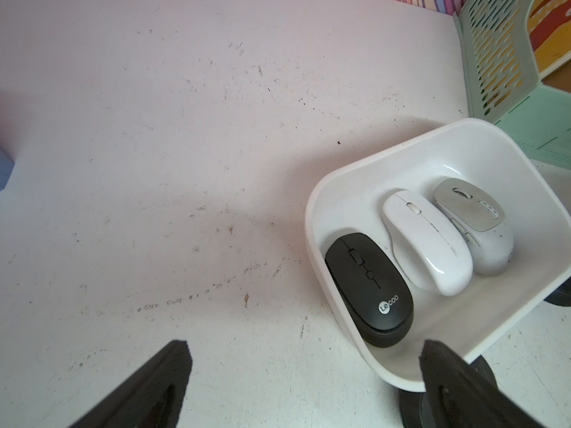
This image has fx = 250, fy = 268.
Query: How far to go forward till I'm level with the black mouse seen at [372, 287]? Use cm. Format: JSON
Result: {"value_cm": 10.1}
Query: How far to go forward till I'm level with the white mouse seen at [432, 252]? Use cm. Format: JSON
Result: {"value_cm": 13.1}
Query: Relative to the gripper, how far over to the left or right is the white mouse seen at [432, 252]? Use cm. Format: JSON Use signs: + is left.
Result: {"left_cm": -12.0}
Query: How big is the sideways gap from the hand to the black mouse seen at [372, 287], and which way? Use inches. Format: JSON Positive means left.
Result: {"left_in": -2.3}
